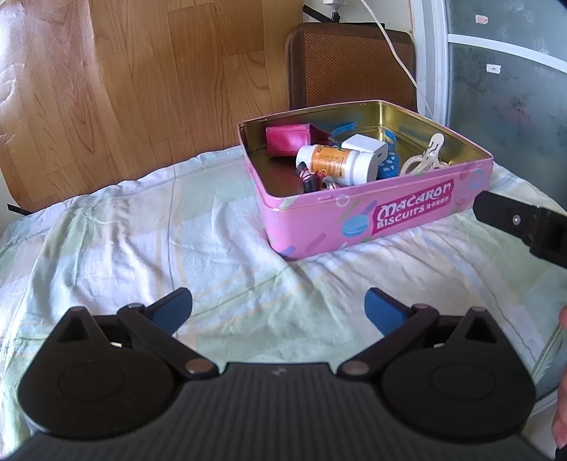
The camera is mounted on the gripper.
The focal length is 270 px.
Query: Which is closer to the camera if you compare the surface at (342, 270) and the surface at (188, 449)? Format: JSON
Result: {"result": "surface at (188, 449)"}
Query: The magenta pouch is how far from the camera? Answer in cm. Format: JSON
Result: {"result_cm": 40.8}
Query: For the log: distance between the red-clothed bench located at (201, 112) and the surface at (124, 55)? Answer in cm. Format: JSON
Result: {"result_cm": null}
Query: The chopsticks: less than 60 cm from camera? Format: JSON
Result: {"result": null}
Query: So is the pale checked sheet located at (142, 241) further from the camera than 70 cm, would you say? Format: JSON
Result: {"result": false}
